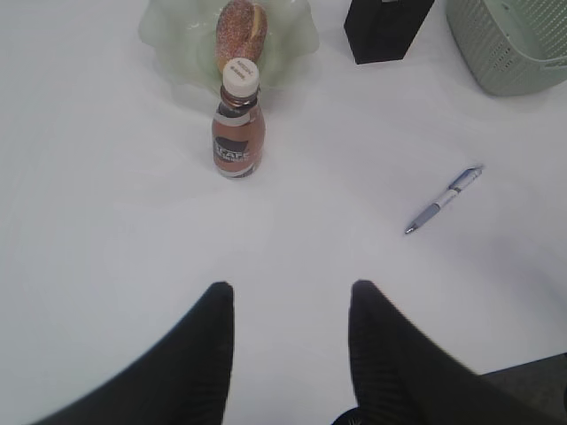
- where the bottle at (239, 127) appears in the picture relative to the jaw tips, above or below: Above
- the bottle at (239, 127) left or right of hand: Left
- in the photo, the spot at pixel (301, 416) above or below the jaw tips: Below
